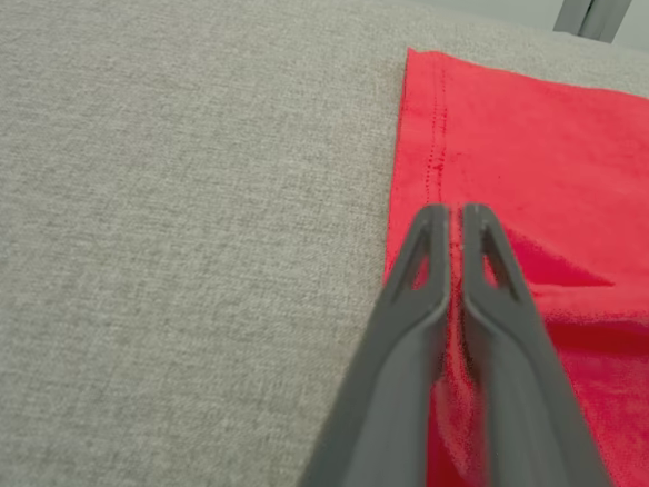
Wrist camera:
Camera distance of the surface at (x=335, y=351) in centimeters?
14.7 cm
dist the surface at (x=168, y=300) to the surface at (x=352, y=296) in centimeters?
4.9 cm
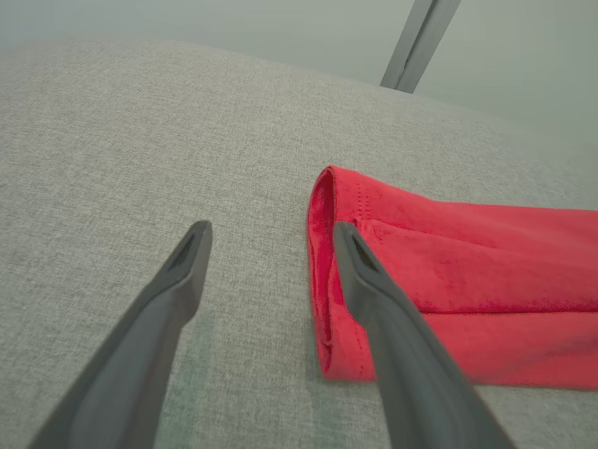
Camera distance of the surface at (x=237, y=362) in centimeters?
12.7 cm
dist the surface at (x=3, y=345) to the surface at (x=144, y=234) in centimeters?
7.3 cm
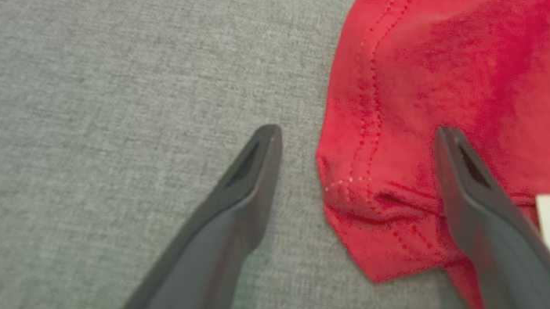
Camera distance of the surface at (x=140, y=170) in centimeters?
11.1 cm
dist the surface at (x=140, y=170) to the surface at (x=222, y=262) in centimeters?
4.8 cm
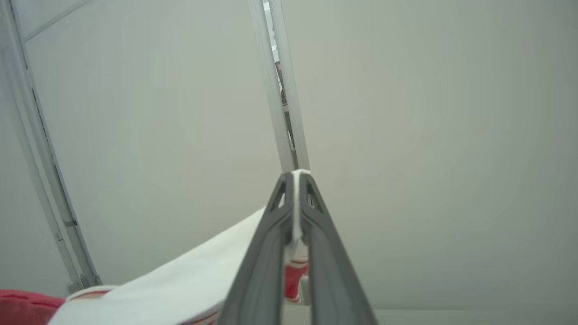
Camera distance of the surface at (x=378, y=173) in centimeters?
57.4 cm
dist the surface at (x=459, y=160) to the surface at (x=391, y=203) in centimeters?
18.6 cm
